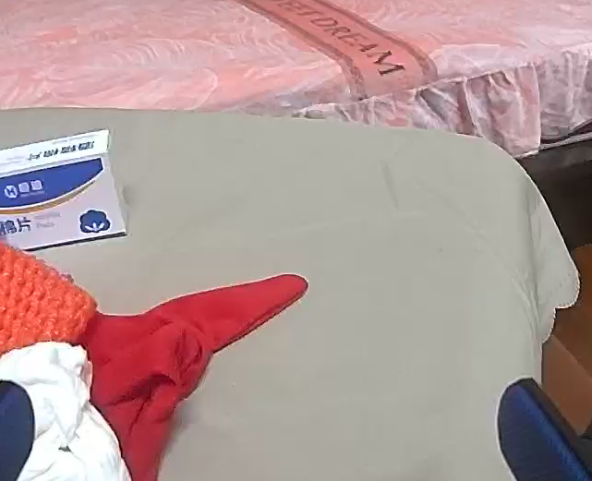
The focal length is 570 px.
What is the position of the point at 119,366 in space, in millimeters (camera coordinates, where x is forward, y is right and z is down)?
(195, -64, 46)

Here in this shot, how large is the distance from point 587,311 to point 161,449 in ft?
3.15

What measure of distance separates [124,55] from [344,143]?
0.51m

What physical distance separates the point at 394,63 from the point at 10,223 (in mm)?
599

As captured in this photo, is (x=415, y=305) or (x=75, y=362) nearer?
(x=75, y=362)

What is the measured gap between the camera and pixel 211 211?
34.1 cm

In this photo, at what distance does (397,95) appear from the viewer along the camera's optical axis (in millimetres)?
760

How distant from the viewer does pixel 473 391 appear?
0.23m

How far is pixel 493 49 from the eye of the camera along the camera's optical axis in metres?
0.81

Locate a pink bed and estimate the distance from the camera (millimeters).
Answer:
[266, 33], 826 millimeters

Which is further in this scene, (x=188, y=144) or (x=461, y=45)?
(x=461, y=45)

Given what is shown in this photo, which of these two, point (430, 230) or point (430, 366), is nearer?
point (430, 366)

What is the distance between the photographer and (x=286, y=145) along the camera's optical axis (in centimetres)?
40.4

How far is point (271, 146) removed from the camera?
1.318 feet

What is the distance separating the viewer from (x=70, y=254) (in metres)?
0.31

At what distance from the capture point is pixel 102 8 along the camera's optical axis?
1007 mm

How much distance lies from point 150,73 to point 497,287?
1.892 ft

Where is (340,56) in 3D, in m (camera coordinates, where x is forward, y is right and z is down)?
(0.756, 0.063, -0.254)
